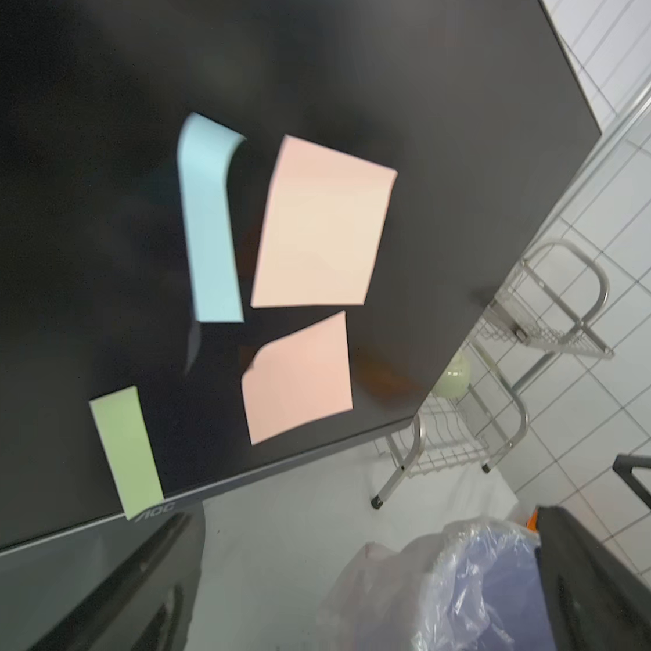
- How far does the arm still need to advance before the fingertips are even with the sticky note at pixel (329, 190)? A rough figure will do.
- 14 cm
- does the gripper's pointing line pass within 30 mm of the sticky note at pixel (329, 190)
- no
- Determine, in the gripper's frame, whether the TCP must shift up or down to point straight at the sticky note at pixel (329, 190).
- up
